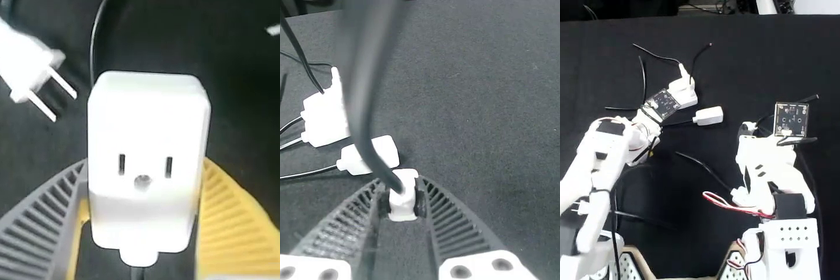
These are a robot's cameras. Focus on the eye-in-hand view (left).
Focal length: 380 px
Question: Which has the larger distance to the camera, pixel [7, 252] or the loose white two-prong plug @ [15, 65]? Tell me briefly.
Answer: Looks like the loose white two-prong plug @ [15, 65].

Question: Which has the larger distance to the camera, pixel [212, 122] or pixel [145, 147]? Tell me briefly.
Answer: Looks like pixel [212, 122].

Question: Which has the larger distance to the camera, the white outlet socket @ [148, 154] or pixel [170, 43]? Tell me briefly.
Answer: Looks like pixel [170, 43].

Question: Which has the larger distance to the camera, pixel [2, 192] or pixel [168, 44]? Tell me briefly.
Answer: Looks like pixel [2, 192].

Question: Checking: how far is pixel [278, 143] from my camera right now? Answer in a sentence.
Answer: Pixel [278, 143] sits about 0.144 meters away.

